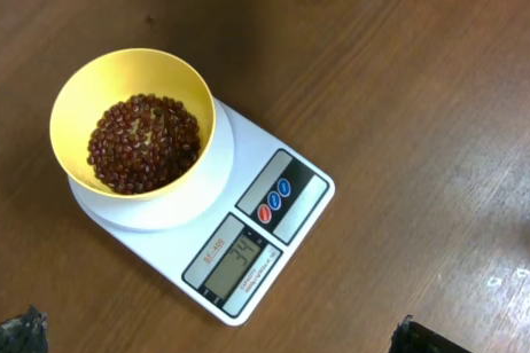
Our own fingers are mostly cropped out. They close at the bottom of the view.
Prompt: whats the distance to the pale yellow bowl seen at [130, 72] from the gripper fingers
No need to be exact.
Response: 26 cm.

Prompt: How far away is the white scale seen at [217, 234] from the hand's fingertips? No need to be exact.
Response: 21 cm.

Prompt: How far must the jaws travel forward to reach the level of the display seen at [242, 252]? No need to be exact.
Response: 19 cm.

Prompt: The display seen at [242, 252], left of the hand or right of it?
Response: Right.

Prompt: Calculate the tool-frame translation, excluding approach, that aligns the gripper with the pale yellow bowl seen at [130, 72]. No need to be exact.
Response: 8 cm to the left, then 4 cm up.

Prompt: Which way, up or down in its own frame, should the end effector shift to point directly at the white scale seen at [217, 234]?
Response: Down.

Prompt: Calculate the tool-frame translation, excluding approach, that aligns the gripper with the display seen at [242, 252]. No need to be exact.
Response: 2 cm to the right, then 10 cm down.

